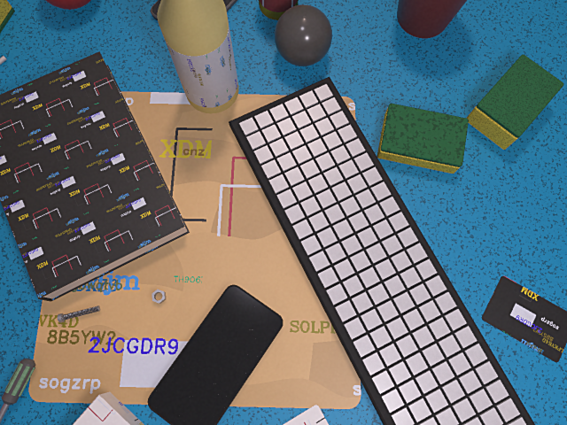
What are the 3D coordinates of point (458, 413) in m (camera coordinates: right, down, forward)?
(0.168, 0.193, 0.462)

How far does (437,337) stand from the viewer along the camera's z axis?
48.1 cm

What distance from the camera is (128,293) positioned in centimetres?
50.8

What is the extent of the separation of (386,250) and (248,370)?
0.187 m

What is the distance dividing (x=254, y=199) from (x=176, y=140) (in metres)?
0.115

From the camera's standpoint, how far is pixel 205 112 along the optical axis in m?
0.563

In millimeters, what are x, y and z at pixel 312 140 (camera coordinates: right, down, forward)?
(32, -81, 540)

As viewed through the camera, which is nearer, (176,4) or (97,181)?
(176,4)

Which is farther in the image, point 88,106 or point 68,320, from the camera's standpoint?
point 88,106

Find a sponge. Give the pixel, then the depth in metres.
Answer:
(515,102), 0.526 metres

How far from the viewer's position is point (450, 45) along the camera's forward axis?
590 millimetres

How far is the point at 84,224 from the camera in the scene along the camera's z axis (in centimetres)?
49.8

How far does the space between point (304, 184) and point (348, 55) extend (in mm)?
182

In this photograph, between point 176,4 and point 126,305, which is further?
point 126,305

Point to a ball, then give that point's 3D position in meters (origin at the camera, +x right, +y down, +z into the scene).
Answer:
[303, 35], at (0.022, -0.192, 0.523)

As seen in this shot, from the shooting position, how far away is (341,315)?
1.594 feet

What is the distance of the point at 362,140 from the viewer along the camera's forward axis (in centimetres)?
54.0

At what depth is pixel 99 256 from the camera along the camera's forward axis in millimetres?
489

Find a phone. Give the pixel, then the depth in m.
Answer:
(216, 360), 0.482 m

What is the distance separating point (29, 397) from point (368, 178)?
0.412 metres

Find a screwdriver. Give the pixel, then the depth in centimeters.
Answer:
(17,384), 46.9 centimeters
